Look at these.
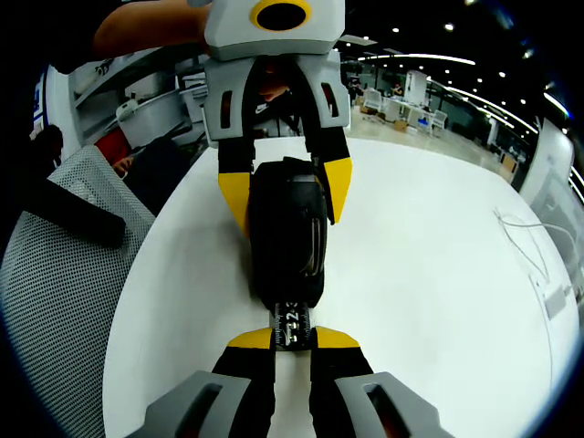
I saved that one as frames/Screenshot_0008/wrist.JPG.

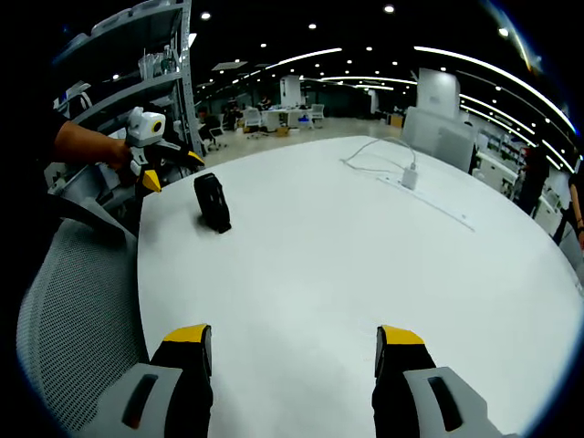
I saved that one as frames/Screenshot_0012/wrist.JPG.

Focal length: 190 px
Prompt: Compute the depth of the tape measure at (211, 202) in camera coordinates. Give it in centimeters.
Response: 29.7 cm

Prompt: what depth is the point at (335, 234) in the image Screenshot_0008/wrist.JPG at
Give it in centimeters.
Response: 19.1 cm

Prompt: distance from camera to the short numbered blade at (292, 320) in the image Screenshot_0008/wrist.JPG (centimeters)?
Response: 11.8 cm

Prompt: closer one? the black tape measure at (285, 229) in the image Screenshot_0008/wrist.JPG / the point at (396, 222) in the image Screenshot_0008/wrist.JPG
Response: The black tape measure at (285, 229) in the image Screenshot_0008/wrist.JPG

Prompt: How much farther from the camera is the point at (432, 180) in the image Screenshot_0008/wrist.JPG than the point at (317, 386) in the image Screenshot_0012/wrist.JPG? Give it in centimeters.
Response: 16.3 cm

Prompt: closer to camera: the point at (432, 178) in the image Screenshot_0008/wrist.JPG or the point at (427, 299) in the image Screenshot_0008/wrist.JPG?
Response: The point at (427, 299) in the image Screenshot_0008/wrist.JPG

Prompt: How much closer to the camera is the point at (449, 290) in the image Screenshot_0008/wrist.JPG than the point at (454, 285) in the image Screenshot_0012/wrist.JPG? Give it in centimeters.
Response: 6.2 cm

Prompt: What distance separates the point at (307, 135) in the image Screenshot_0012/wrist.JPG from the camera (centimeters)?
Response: 377.7 cm

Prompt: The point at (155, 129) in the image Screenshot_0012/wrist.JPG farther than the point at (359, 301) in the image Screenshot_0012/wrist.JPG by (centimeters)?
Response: 5.9 cm

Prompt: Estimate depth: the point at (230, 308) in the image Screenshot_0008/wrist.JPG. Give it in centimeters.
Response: 13.7 cm

